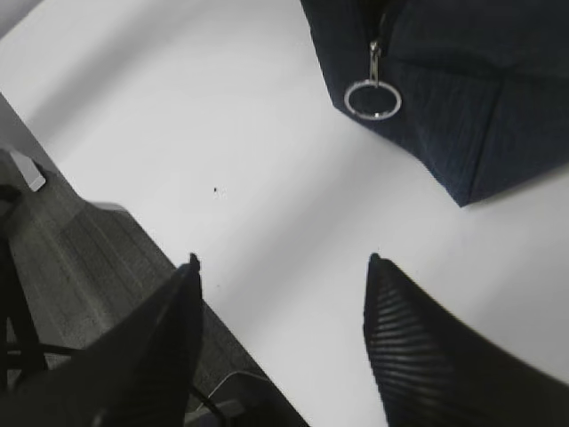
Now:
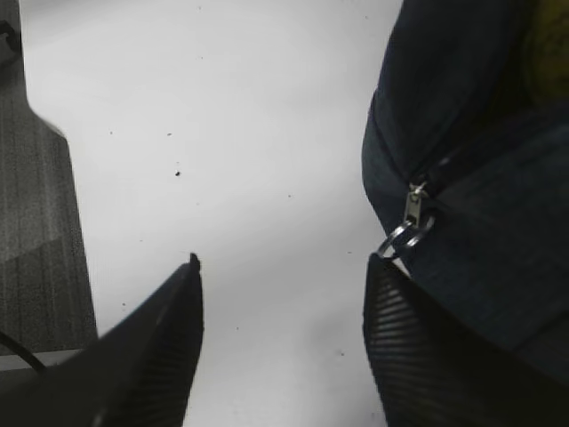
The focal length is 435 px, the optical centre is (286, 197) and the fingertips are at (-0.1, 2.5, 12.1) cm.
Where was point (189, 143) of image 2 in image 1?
[218, 166]
